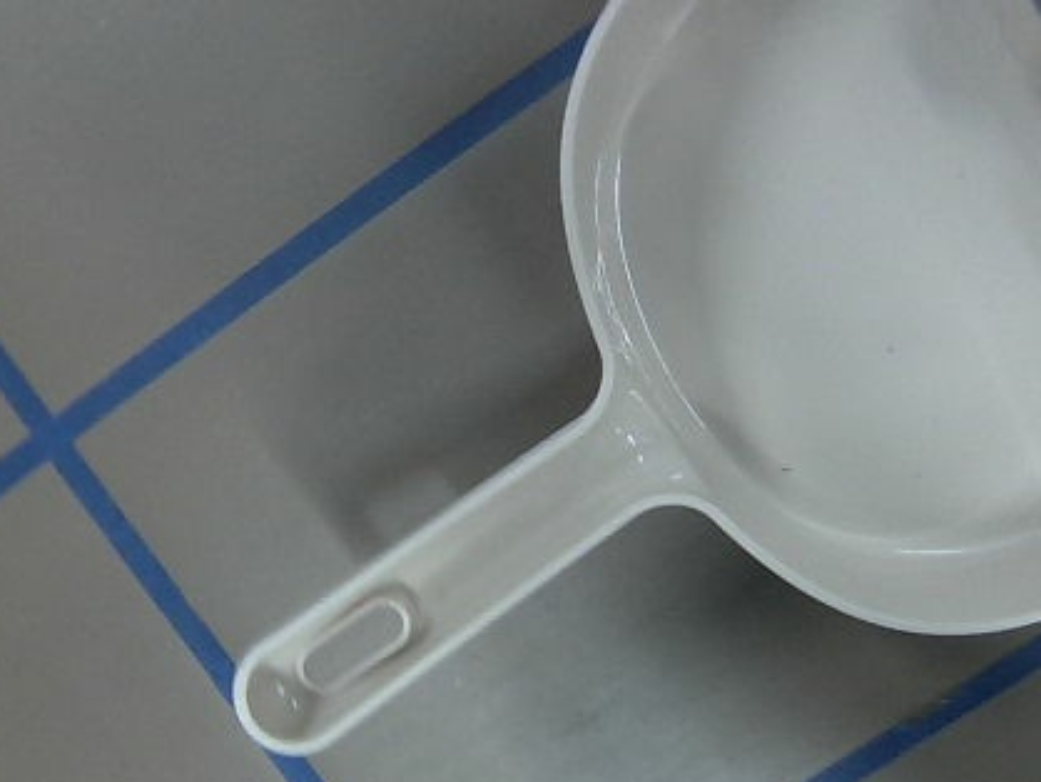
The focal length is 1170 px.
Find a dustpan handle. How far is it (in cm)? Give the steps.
Pixel: (339, 661)
Edge pixels: (248, 727), (663, 425)
Apparent span = sqrt((663 - 248)^2 + (727 - 425)^2) = 513 px
Real span ≈ 14.0 cm
Distance from the camera = focal length * real span / apparent span = 1170 * 14.0 / 513 = 31.9 cm
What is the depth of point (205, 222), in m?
0.36
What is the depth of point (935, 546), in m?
0.37
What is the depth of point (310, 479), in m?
0.38
